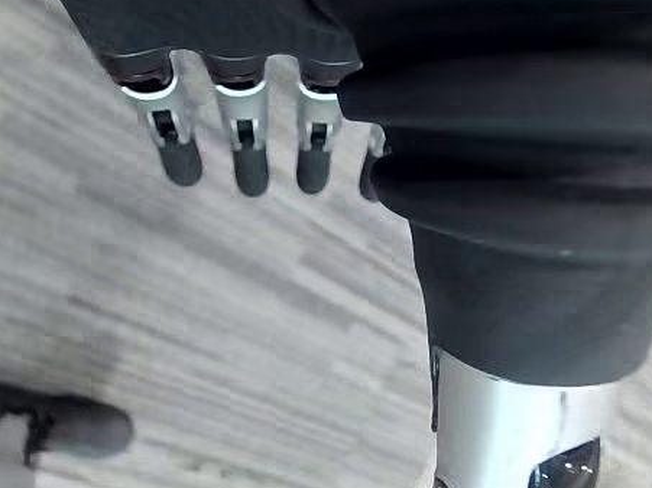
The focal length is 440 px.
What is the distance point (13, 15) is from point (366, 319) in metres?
0.60

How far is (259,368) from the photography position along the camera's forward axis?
2.010ft

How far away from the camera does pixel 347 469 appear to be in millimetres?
700

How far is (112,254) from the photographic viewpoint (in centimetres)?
51.4

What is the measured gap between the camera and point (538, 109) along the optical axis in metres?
0.06

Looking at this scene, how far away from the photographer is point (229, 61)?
0.380 feet

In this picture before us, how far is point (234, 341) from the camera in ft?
1.94

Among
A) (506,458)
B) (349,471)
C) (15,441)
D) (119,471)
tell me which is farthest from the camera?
(349,471)

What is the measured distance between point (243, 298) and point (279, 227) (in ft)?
0.37

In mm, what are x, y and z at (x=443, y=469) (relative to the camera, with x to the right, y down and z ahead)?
(39, 76, 142)

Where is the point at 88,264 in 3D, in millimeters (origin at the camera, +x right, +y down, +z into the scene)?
(-288, 25, 502)

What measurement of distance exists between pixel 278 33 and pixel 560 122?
62mm

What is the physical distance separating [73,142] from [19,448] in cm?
34.8

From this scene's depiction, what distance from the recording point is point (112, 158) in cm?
51.0

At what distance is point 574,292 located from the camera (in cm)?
7.4

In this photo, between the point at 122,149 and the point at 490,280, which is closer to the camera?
the point at 490,280

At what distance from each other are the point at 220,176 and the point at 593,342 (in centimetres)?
53.7

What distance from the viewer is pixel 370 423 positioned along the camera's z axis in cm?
71.8

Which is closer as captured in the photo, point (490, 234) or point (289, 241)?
point (490, 234)

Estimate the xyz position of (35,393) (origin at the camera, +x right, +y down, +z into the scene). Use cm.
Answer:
(-34.8, 17.9, 47.8)

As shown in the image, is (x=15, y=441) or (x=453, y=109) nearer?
(x=453, y=109)

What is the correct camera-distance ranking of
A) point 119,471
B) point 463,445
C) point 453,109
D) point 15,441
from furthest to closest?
1. point 119,471
2. point 15,441
3. point 463,445
4. point 453,109
